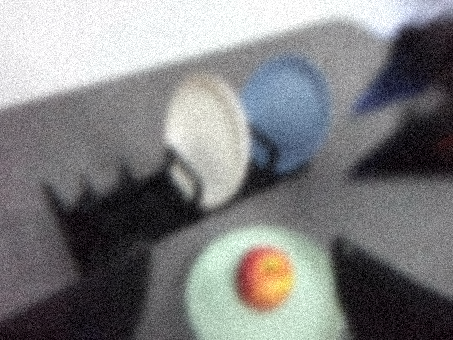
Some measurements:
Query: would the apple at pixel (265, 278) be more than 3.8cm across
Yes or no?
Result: Yes.
